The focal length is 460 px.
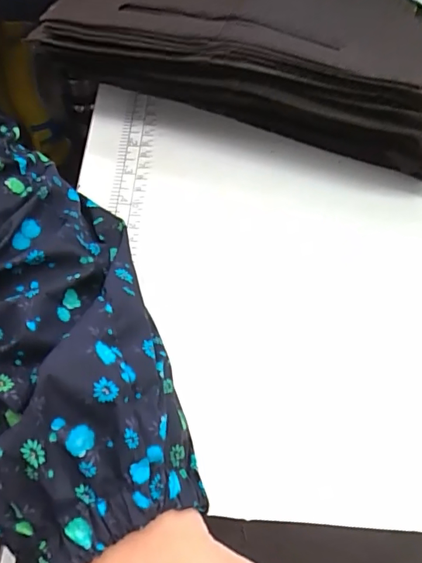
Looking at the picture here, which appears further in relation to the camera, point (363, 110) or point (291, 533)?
point (363, 110)

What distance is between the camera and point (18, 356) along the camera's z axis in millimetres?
181

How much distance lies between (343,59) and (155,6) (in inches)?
5.37

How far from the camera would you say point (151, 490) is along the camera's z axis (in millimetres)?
165

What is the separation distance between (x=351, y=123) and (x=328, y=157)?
38 millimetres

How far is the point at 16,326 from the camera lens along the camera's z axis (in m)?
0.187

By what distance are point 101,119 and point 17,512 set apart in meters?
0.278

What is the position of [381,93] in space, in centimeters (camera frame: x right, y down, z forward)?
(10.4, -11.5, 29.5)

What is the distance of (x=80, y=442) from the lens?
158 millimetres

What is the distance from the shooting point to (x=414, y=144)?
1.002 feet

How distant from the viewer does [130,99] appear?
35.0cm

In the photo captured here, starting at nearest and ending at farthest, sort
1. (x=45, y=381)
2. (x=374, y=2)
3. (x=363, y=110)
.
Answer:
1. (x=45, y=381)
2. (x=363, y=110)
3. (x=374, y=2)

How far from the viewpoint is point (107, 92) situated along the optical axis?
1.143ft

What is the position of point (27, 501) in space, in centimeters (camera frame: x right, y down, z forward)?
(-6.4, 7.6, 15.4)

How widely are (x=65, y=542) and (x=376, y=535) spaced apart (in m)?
0.156

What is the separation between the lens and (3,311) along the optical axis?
19.0 cm

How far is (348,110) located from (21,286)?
225 millimetres

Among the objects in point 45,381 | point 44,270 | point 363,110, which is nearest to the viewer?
point 45,381

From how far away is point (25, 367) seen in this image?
183 millimetres

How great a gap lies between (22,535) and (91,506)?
0.086 feet

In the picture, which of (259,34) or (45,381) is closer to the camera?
(45,381)

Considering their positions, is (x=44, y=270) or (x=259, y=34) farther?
(x=259, y=34)

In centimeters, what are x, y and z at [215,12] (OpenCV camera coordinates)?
(0.2, -19.0, 33.8)
